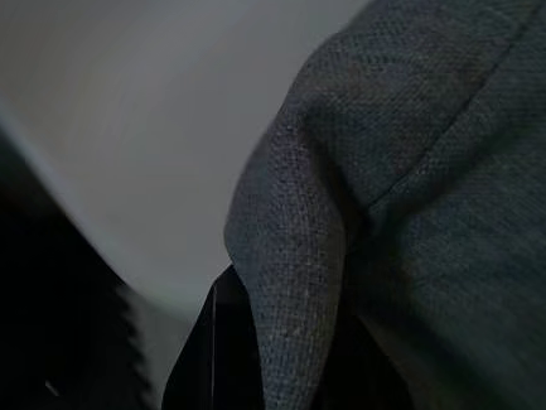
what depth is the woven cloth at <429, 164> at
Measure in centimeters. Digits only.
8.8

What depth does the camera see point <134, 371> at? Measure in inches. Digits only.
33.0

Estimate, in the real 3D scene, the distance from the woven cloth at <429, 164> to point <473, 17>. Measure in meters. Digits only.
0.024

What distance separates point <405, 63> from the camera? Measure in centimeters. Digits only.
8.4

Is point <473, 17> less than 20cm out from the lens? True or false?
True.

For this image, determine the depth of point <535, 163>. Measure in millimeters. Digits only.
94

